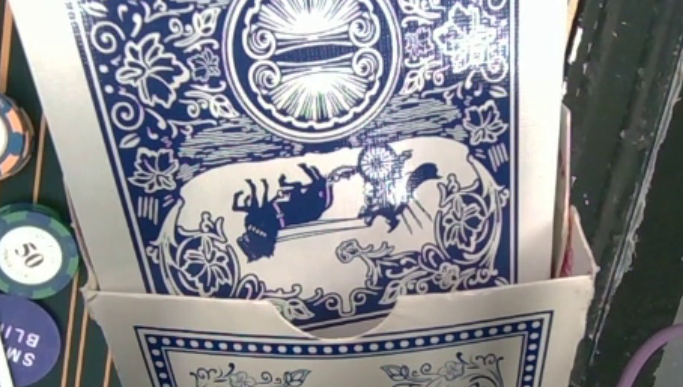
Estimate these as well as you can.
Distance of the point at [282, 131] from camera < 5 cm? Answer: no
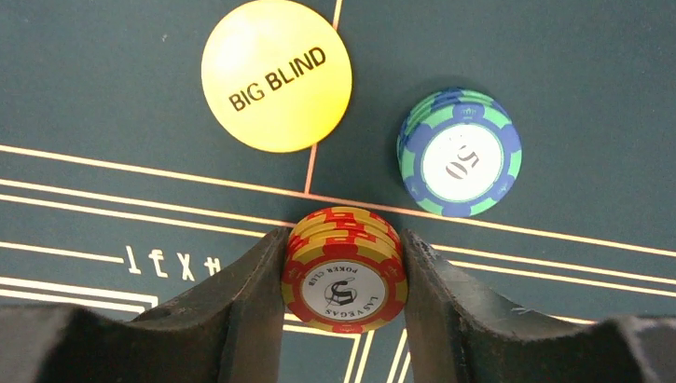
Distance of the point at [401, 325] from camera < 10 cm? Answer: no
